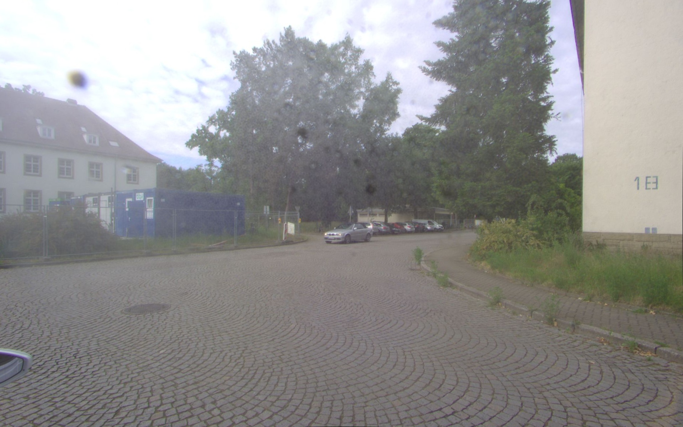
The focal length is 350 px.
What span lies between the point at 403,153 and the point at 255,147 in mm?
25904

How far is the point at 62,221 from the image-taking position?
14.5 meters

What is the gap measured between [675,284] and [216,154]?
7161 centimetres

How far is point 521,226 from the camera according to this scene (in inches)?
582

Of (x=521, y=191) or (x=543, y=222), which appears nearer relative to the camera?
(x=543, y=222)

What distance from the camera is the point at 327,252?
17.0 meters

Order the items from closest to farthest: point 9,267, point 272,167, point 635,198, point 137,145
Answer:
point 9,267
point 635,198
point 272,167
point 137,145

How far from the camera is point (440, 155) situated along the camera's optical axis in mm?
18856

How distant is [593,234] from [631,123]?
4190 mm

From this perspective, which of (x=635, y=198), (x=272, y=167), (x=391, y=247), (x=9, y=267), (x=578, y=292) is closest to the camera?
(x=578, y=292)

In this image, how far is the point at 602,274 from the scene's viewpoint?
7183mm

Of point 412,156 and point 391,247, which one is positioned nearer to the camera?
point 391,247

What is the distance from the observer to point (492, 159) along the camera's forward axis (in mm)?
15584

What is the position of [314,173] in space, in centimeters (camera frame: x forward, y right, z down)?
(4495, -350, -573)

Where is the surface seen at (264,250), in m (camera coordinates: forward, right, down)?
(18.22, -4.03, 1.52)

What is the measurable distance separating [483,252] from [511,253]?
2.97 ft

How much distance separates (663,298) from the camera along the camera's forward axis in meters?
5.80

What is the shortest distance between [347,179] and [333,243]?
73.6 feet

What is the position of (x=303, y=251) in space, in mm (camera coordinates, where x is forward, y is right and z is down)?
(17022, -1858, 1481)

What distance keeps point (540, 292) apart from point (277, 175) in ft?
109

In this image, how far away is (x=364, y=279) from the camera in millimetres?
9477

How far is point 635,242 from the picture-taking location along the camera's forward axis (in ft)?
42.5
